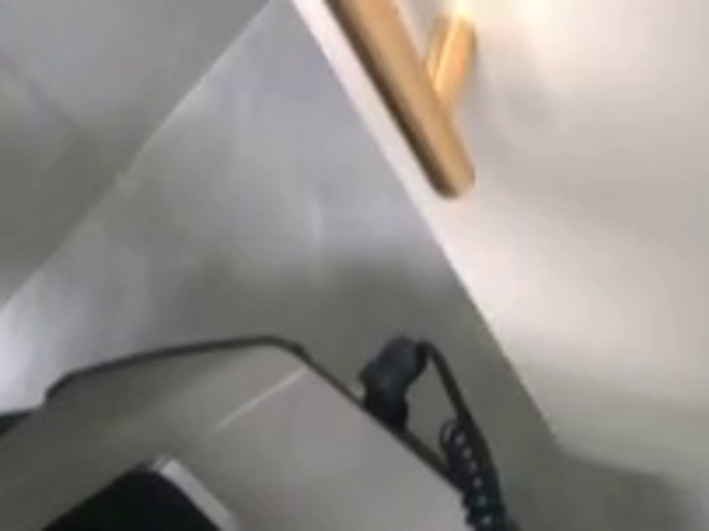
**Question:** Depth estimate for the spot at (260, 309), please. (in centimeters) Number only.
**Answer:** 91.7

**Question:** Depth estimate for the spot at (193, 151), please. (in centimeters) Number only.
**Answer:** 97.6

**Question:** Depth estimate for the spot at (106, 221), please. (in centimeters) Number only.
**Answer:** 98.5

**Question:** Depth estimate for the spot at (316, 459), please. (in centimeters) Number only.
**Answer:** 63.6

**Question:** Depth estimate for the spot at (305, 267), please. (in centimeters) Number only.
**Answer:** 91.1

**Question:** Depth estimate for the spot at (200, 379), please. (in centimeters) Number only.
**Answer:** 67.1

